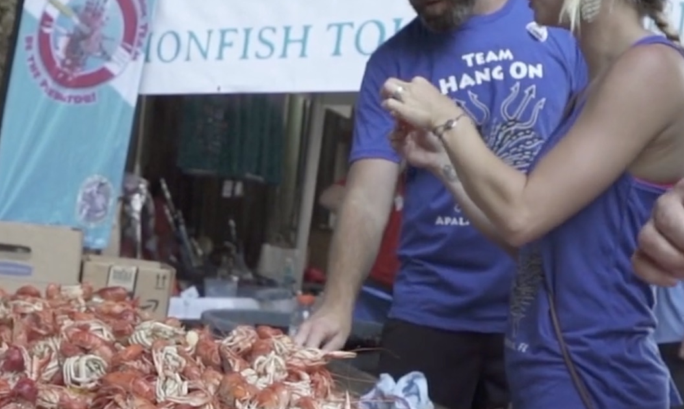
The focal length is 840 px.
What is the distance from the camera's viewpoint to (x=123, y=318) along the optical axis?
266 centimetres

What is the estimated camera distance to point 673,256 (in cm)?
177

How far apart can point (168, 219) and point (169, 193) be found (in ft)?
2.46

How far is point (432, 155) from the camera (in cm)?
284

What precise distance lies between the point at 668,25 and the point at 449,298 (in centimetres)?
121

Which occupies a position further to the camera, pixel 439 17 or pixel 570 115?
pixel 439 17

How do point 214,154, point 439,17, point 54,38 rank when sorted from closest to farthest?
point 439,17
point 54,38
point 214,154

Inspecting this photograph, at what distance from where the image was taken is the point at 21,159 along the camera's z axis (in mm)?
5120

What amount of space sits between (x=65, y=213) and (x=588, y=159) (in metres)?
3.65

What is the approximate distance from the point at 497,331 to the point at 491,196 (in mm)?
1077

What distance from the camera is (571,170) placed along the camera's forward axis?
2.26 meters

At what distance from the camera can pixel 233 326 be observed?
3268 mm

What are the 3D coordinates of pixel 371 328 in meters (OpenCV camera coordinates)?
(0.14, 0.62, 4.22)

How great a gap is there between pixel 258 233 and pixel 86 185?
11.9ft

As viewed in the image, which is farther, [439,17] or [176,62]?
[176,62]

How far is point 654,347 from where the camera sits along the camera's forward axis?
2525 mm

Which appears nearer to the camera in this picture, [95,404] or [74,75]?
[95,404]

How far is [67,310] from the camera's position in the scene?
2.74 meters

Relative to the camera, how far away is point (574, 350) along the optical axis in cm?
239

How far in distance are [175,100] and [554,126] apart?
4952 millimetres

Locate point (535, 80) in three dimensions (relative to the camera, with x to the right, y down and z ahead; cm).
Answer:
(70, -45, 341)

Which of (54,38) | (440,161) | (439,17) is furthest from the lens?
(54,38)

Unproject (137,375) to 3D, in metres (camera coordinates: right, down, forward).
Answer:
(-0.48, 0.40, 1.90)
